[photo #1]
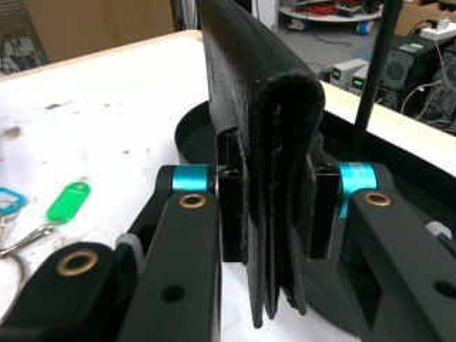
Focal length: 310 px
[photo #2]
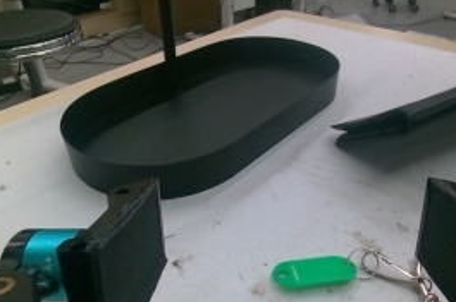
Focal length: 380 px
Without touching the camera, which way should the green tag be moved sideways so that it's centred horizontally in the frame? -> left
